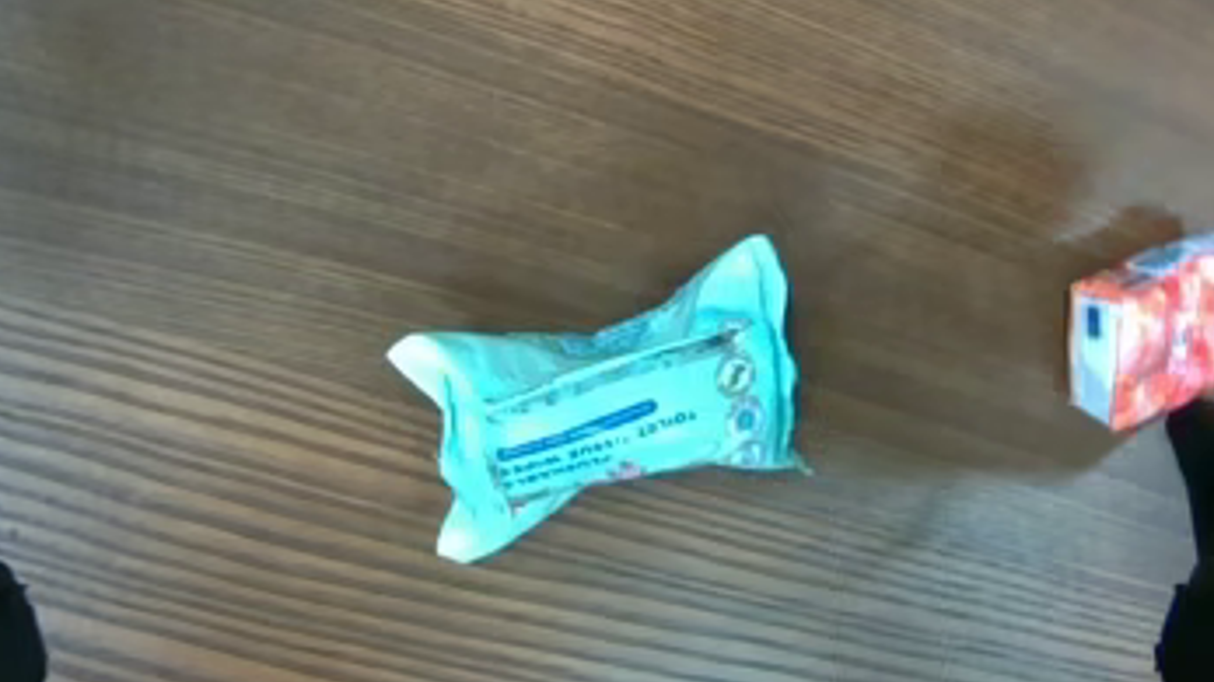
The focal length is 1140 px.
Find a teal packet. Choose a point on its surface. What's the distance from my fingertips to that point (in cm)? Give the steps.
Where the fingertips would meet: pixel (599, 625), depth ≈ 9.5 cm
Teal packet: pixel (648, 396), depth ≈ 33.7 cm
Forward = object depth - fingertip depth = 33.7 - 9.5 = 24.2 cm
Right of the fingertips ≈ 1.2 cm
Down from the fingertips ≈ 1.8 cm
Total distance = sqrt(forward^2 + right^2 + down^2) = sqrt(24.2^2 + 1.2^2 + 1.8^2) = 24.3 cm
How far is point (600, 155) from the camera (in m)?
0.370
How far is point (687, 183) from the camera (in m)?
0.379
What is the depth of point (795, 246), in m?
0.392
